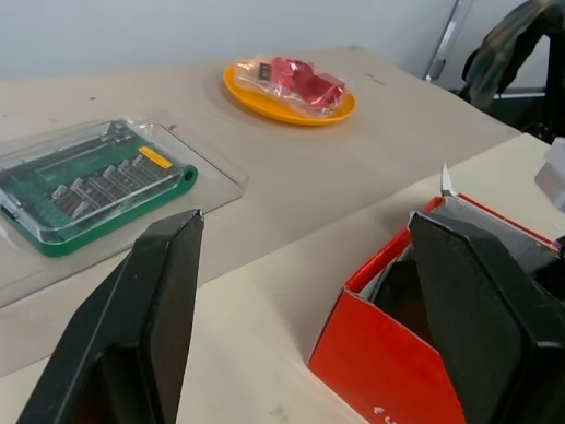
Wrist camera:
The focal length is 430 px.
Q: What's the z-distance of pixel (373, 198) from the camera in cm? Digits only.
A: 45.7
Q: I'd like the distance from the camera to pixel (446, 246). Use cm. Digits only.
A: 8.5
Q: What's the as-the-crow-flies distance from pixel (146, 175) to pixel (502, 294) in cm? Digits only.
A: 32.8
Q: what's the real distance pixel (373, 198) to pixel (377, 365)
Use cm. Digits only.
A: 24.2
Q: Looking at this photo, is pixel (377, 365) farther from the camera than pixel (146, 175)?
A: No
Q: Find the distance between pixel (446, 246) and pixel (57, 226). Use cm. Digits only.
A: 28.6
